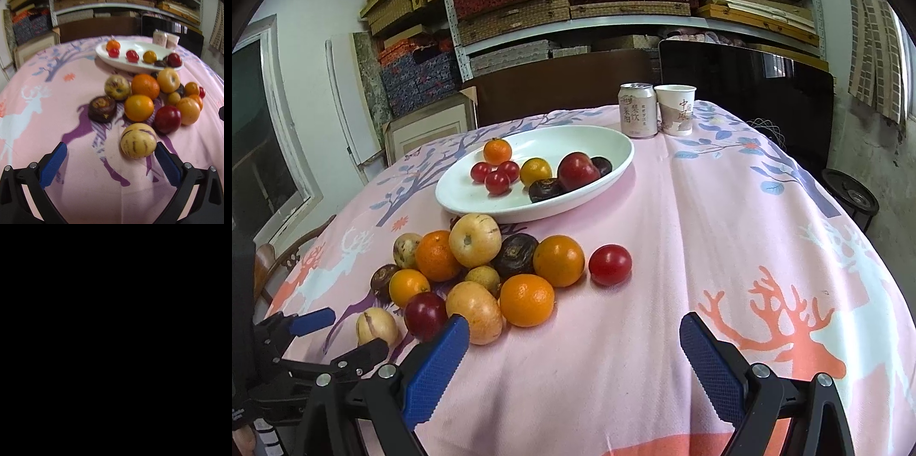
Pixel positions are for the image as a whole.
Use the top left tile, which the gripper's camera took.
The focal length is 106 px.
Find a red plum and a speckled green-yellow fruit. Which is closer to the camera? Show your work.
Red plum: at (168, 119), depth ≈ 11.4 cm
Speckled green-yellow fruit: at (117, 87), depth ≈ 15.0 cm
Compare the depths: 11.4 < 15.0
Closer to the camera: red plum
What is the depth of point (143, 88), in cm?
14.4
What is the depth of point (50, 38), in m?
0.77
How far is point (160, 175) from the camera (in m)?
0.10
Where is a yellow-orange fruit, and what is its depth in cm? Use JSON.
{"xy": [188, 110], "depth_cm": 12.0}
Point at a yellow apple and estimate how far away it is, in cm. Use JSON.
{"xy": [168, 80], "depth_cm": 14.3}
